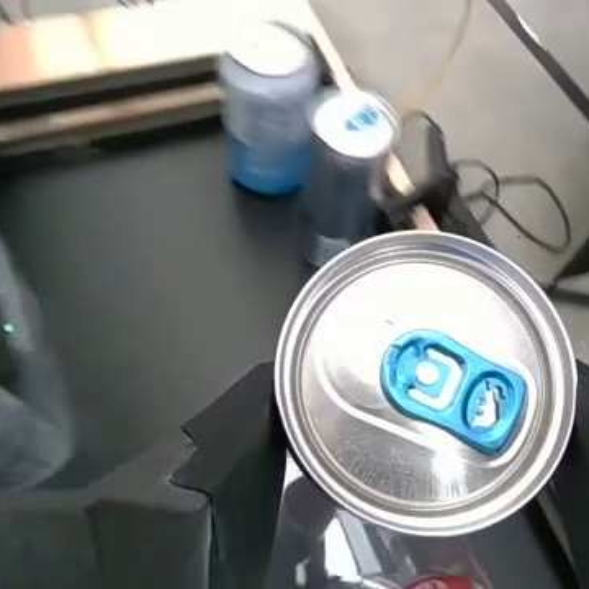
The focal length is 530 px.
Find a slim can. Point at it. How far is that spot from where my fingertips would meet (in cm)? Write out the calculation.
Where the fingertips would meet: at (397, 387), depth ≈ 10.9 cm
Slim can: at (354, 115), depth ≈ 31.4 cm
Ahead = object depth − fingertip depth = 31.4 − 10.9 = 20.5 cm
Right of the fingertips ≈ -0.5 cm
Down from the fingertips ≈ -12.6 cm
Distance = √(ahead² + right² + down²) = √(20.5² + (-0.5)² + (-12.6)²) = 24.1 cm
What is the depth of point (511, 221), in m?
1.52
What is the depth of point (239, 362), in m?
0.37
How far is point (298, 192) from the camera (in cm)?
45.1
